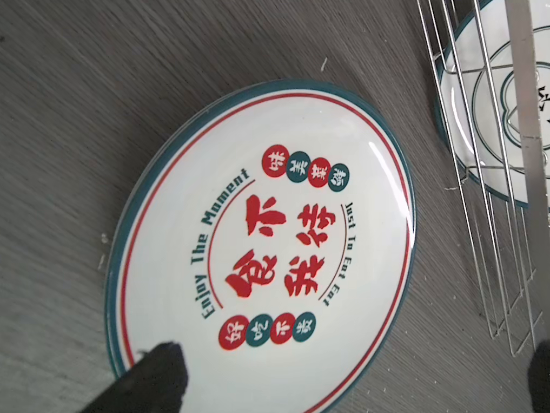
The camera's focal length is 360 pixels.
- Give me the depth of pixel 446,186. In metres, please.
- approximately 0.331 meters
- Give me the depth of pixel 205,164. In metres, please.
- approximately 0.187 meters
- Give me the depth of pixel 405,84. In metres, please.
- approximately 0.282 meters
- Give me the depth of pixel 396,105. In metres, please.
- approximately 0.281 meters
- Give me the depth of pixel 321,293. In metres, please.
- approximately 0.249 meters
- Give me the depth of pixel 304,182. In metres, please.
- approximately 0.224 meters
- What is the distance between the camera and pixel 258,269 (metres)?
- approximately 0.222 meters
